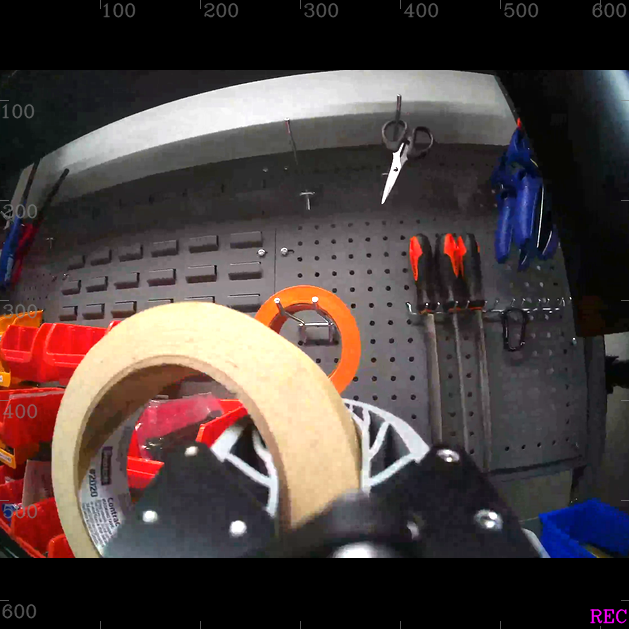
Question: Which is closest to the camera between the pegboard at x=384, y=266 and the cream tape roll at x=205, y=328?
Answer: The cream tape roll is closer to the camera.

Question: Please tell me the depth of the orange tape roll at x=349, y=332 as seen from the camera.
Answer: It's 26.0 cm away.

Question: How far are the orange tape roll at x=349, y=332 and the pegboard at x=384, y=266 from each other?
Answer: About 16.8 cm.

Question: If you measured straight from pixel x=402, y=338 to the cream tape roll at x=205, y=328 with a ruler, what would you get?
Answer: It comes to 33.0 cm.

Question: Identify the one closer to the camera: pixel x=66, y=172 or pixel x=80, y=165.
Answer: Pixel x=66, y=172 is the nearer one.

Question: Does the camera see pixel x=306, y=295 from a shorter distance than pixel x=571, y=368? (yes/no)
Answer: Yes.

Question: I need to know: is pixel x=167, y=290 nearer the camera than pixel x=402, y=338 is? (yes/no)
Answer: No.

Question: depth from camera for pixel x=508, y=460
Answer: 31.4 cm, roughly.

